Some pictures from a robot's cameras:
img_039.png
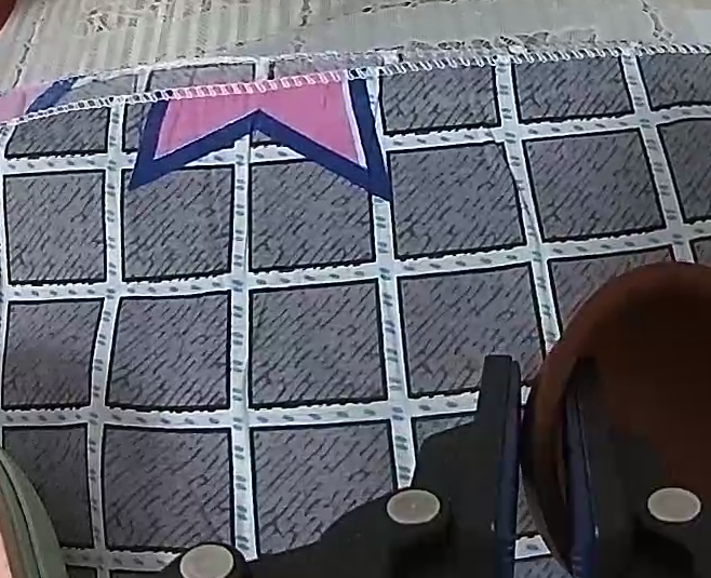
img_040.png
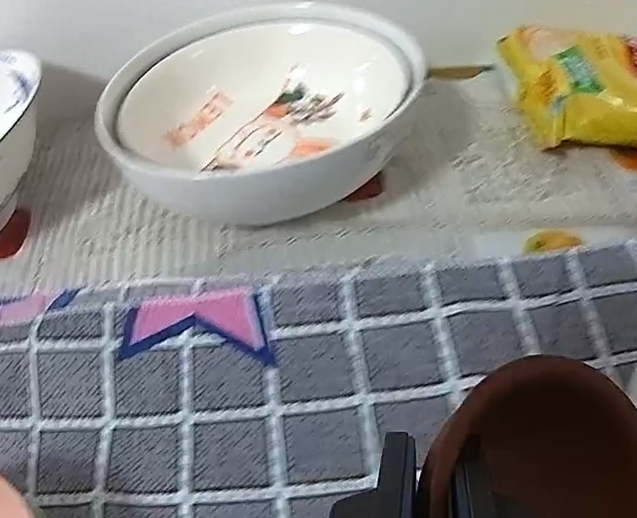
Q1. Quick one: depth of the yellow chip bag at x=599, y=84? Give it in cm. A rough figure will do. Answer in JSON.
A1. {"result_cm": 33}

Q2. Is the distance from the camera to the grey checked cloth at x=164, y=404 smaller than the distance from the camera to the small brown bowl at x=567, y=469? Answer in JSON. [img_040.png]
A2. {"result": false}

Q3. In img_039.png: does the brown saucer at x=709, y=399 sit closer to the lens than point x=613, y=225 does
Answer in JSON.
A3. {"result": true}

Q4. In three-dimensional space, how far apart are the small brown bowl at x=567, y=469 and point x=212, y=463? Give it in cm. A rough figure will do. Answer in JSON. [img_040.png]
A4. {"result_cm": 16}

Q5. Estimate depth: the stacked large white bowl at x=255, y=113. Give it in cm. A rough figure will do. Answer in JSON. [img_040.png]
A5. {"result_cm": 39}

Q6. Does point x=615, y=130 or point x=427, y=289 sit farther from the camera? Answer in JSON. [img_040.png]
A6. {"result": "point x=615, y=130"}

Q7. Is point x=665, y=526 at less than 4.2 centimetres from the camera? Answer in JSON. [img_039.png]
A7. {"result": false}

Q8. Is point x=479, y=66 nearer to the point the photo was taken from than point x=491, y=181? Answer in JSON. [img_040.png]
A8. {"result": false}

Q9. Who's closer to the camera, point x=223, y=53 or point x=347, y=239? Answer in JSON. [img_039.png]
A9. {"result": "point x=347, y=239"}

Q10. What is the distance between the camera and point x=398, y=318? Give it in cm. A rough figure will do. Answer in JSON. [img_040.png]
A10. {"result_cm": 27}

